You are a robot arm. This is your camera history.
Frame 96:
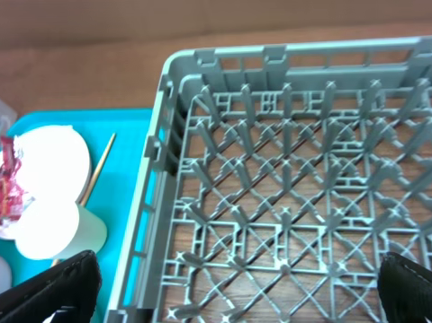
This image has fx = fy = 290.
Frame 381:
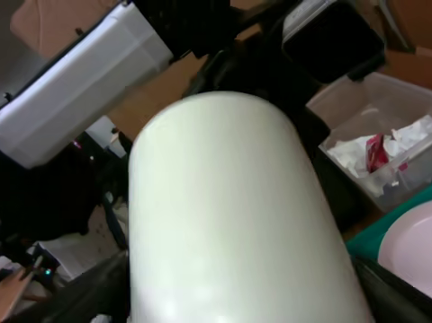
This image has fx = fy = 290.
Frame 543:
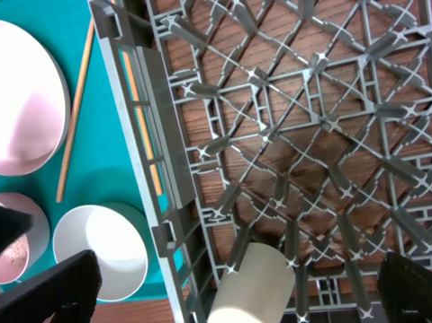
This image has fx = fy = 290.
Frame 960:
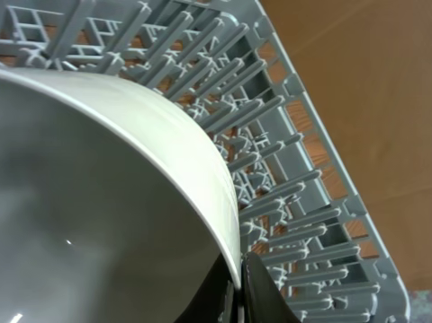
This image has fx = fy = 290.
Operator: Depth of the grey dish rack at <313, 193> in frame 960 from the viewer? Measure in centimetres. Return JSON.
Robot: {"answer_cm": 39.6}
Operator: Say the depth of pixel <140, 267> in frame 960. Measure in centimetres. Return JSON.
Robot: {"answer_cm": 14.8}
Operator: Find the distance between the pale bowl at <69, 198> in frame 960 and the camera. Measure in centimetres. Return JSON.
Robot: {"answer_cm": 14.6}
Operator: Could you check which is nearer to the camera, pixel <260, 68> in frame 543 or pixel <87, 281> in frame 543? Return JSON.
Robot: {"answer": "pixel <87, 281> in frame 543"}
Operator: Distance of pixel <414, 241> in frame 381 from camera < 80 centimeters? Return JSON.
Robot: {"answer": true}
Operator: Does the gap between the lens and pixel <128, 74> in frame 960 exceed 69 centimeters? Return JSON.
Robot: {"answer": false}
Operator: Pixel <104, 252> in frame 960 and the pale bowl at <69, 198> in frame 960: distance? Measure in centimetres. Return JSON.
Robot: {"answer_cm": 3.2}
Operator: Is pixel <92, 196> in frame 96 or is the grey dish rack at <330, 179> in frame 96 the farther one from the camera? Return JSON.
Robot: {"answer": "pixel <92, 196> in frame 96"}
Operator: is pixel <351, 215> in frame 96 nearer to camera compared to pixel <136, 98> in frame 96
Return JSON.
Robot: {"answer": true}
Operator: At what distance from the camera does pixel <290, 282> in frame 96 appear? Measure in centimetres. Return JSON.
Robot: {"answer_cm": 33.5}
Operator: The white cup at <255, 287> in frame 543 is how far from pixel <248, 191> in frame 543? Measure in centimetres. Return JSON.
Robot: {"answer_cm": 10.4}
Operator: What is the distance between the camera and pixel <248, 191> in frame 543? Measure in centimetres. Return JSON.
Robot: {"answer_cm": 32.2}
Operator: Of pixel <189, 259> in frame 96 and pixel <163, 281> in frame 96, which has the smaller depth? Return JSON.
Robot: {"answer": "pixel <189, 259> in frame 96"}
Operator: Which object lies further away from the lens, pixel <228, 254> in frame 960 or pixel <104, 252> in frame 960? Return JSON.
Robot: {"answer": "pixel <104, 252> in frame 960"}
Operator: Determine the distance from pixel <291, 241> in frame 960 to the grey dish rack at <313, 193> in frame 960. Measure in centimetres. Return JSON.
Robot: {"answer_cm": 8.9}
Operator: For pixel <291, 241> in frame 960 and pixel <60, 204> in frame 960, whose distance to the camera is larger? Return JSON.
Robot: {"answer": "pixel <291, 241> in frame 960"}
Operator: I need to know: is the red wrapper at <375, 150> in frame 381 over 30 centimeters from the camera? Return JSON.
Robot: {"answer": true}
